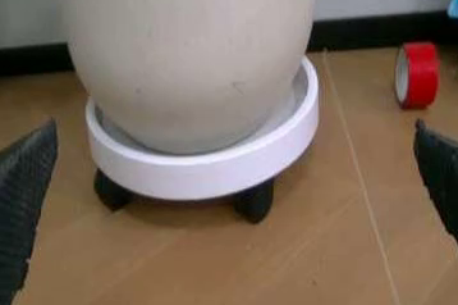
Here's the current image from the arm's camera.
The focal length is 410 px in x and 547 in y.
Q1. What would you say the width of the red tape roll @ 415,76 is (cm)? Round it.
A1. 8

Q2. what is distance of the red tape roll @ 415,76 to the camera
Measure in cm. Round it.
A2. 75

